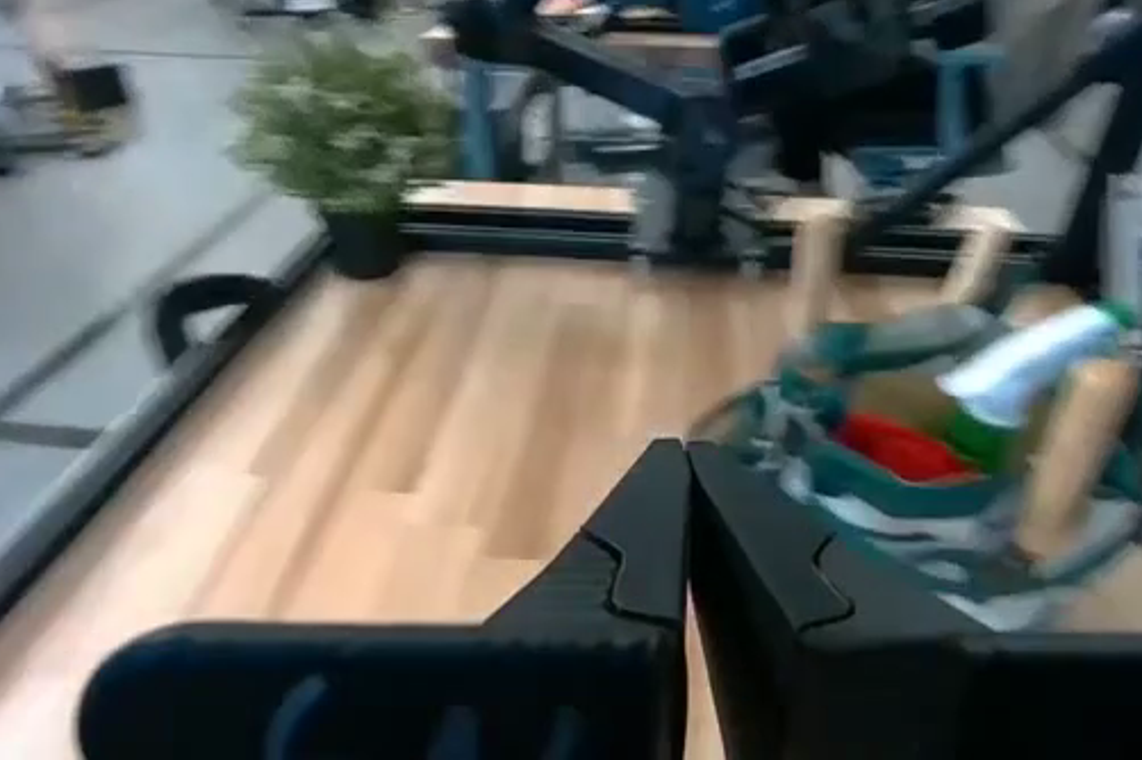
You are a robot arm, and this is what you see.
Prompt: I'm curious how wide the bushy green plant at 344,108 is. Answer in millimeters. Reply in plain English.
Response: In reality, the bushy green plant at 344,108 is 161 mm wide.

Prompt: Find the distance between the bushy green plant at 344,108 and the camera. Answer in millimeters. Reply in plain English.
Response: Seen from the camera, the bushy green plant at 344,108 lies at a depth of 565 mm.

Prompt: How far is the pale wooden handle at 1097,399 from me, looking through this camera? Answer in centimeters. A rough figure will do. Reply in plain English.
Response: The estimated depth of the pale wooden handle at 1097,399 from the camera is 26 cm.

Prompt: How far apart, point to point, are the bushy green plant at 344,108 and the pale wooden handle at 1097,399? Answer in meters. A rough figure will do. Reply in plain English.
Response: The real-world distance between the bushy green plant at 344,108 and the pale wooden handle at 1097,399 is approximately 0.53 m.

